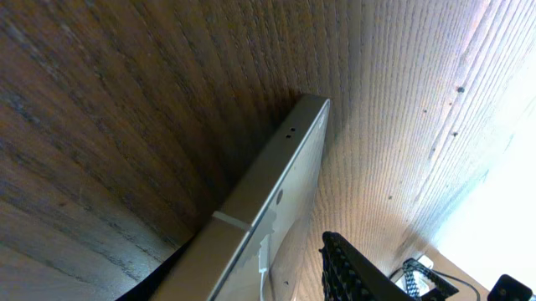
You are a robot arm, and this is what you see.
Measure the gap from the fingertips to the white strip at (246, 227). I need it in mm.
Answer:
32mm
